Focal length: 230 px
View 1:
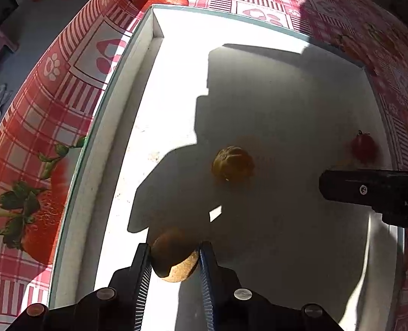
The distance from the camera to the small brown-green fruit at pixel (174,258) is 10 centimeters.
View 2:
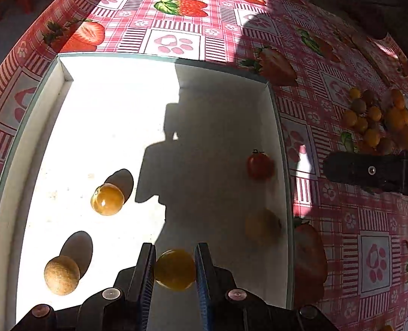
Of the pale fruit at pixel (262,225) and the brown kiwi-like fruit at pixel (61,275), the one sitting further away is the pale fruit.
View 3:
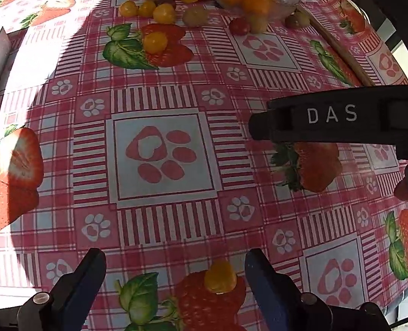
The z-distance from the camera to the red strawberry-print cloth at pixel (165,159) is 16 centimeters.
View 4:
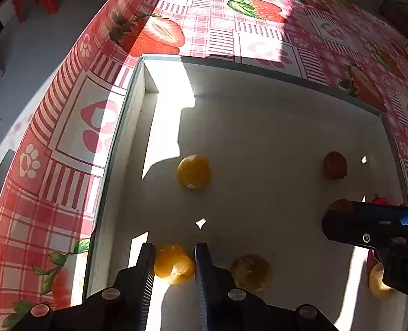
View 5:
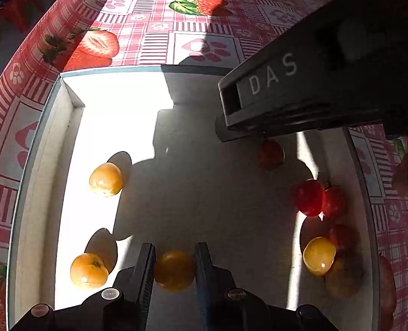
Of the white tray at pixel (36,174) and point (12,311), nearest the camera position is point (12,311).
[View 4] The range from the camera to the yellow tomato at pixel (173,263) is 11 centimeters.
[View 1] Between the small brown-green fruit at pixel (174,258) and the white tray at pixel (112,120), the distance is 10 centimeters.
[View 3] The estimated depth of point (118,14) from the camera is 22 centimeters.
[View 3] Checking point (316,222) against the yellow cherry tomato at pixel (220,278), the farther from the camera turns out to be point (316,222).
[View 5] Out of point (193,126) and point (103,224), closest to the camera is point (103,224).
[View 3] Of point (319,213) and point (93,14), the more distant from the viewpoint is point (93,14).
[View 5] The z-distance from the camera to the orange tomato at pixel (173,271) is 11 centimeters.
